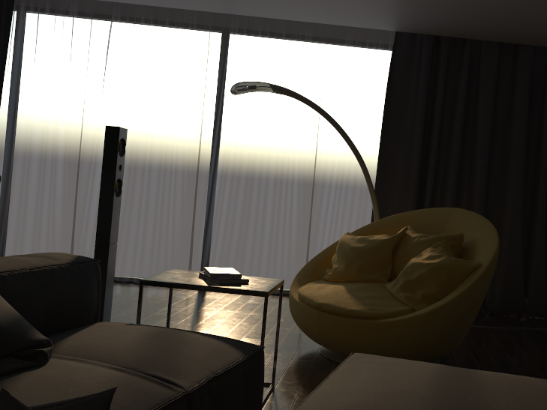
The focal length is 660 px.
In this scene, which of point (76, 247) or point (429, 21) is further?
point (76, 247)

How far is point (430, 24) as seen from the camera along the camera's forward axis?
5.35 metres

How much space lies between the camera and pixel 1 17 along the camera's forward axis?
20.8 ft

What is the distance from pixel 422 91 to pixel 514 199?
1302 mm

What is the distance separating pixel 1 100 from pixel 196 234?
2.09 meters

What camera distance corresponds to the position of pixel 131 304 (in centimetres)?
545

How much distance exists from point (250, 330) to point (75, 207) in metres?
2.54

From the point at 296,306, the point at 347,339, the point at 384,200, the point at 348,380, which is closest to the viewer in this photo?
the point at 348,380

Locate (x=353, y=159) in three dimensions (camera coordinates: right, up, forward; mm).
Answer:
(762, 440, 6302)

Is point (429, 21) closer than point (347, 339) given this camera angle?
No

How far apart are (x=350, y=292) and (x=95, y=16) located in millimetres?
3920

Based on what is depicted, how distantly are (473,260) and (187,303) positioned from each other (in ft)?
8.49

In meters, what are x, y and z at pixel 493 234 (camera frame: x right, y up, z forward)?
(1.37, -0.19, 4.00)

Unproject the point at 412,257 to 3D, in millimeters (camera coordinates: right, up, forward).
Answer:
(904, -345, 4250)

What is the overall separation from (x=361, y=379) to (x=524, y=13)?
3553 mm

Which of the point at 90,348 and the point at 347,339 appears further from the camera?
the point at 347,339

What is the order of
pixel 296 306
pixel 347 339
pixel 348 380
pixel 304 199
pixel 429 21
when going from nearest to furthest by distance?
1. pixel 348 380
2. pixel 347 339
3. pixel 296 306
4. pixel 429 21
5. pixel 304 199

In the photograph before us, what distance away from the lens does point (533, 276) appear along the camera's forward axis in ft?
19.3

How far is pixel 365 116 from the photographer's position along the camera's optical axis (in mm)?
6223

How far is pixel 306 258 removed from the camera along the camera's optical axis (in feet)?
20.8

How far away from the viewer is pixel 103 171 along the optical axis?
3400mm

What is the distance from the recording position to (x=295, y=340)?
4.56 meters

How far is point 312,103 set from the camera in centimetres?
495
